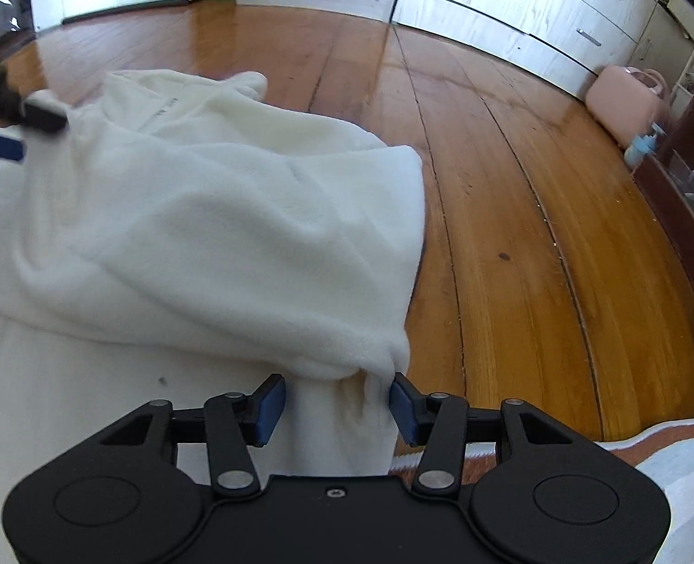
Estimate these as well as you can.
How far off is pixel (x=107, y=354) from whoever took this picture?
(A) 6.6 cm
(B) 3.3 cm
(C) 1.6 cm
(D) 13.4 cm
(D)
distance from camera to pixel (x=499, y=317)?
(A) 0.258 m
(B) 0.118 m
(A)
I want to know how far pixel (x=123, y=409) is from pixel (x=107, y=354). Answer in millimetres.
28 mm
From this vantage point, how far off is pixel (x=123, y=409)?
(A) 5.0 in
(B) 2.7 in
(A)
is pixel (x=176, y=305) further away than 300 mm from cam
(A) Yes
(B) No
(B)
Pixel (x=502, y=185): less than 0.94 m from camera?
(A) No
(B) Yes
(B)
